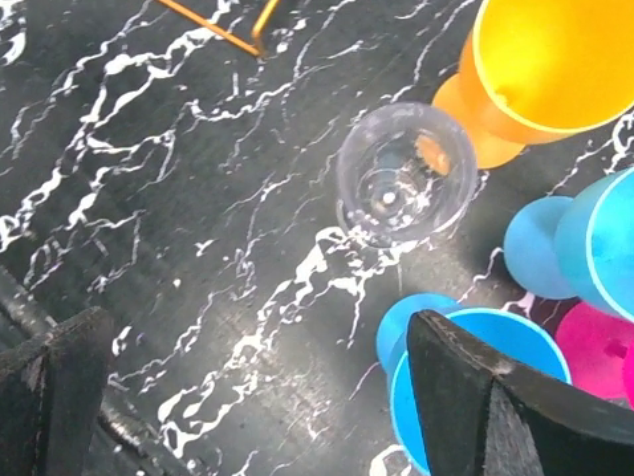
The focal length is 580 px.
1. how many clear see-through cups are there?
there's just one clear cup.
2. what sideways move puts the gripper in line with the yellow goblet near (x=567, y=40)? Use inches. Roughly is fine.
From here, 6 in right.
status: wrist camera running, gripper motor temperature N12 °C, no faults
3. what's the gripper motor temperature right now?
N12 °C
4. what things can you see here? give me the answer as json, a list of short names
["orange-yellow goblet", "clear cup", "blue goblet", "blue goblet", "pink goblet, partly in view", "thin orange wire-like object", "black gripper fingers", "black marble-patterned surface"]
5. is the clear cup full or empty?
it looks empty
